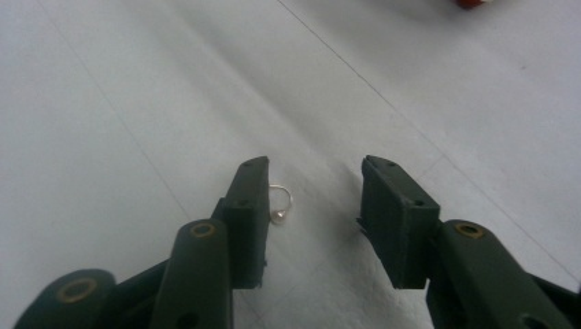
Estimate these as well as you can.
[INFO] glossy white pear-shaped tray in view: no
[INFO] the spot at (x=311, y=224) observed depth: 0.110 meters
[INFO] estimated depth of the small pearl earring: 0.113 meters
[INFO] the spot at (x=34, y=220) z-depth: 0.111 meters
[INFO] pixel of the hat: no hat visible
